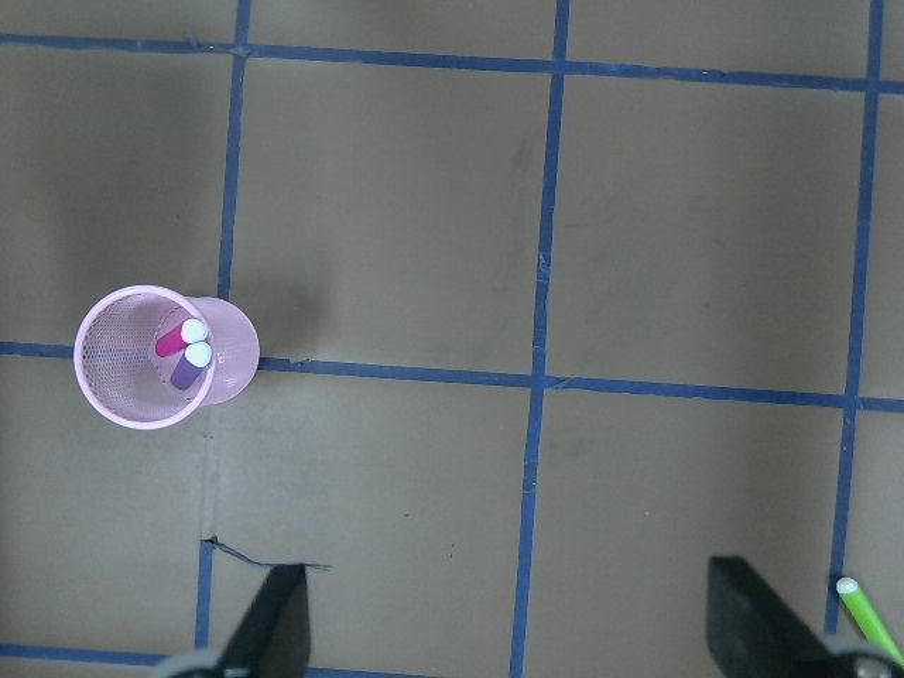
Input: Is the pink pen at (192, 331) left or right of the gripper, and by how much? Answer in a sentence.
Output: The lateral offset of the pink pen at (192, 331) from the gripper fingertips is 17 cm to the left.
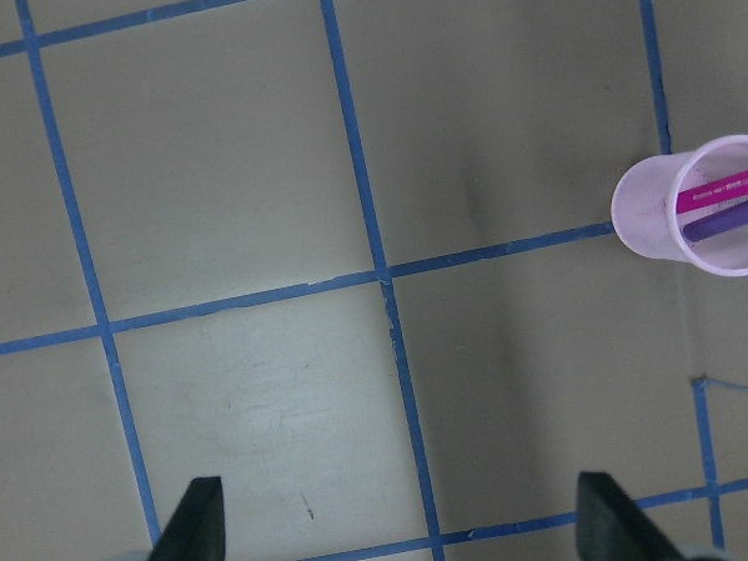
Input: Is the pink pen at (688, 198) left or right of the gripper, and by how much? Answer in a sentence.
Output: The lateral offset of the pink pen at (688, 198) from the gripper fingertips is 23 cm to the right.
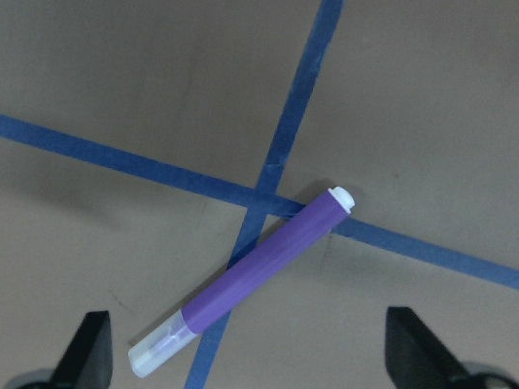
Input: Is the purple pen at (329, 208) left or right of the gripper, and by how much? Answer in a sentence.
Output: The lateral offset of the purple pen at (329, 208) from the gripper fingertips is 4 cm to the right.
